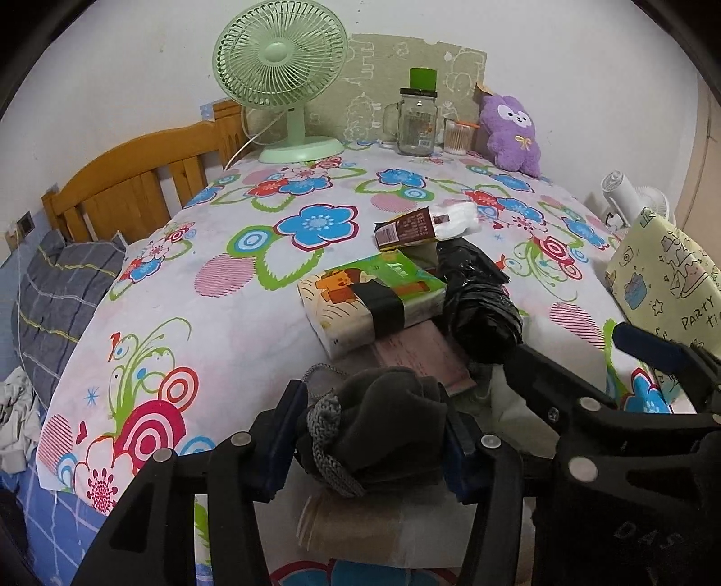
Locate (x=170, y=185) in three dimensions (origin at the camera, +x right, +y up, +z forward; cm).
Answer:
(-53.3, 35.8, 56.7)

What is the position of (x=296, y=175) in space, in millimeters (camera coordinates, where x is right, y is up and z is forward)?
(-101, 211, 374)

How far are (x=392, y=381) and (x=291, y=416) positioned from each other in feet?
0.124

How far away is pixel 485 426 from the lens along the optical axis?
4.86 inches

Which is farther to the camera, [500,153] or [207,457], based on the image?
[500,153]

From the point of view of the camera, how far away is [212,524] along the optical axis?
42 mm

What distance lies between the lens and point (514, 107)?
16.85 inches

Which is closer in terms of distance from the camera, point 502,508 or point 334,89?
point 502,508

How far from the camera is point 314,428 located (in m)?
0.083

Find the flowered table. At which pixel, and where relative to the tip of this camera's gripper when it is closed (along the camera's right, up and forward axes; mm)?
[252,314], offset (-74, 35, 45)

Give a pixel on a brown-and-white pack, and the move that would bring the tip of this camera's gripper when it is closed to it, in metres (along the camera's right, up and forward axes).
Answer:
[424, 227], offset (0.040, 0.091, 0.041)

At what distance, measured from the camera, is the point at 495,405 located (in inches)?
5.08

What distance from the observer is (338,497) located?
0.294ft

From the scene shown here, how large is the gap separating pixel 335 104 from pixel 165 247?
0.498 meters

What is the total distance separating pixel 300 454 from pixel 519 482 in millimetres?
69

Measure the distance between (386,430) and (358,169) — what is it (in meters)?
0.406

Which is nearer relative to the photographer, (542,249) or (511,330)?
(511,330)

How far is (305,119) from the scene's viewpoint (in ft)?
1.687

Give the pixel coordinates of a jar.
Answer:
(417, 121)

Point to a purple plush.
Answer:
(513,135)

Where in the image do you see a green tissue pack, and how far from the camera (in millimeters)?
(369, 297), 139 millimeters

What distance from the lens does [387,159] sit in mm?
435

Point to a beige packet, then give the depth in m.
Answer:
(356, 527), 0.081 m
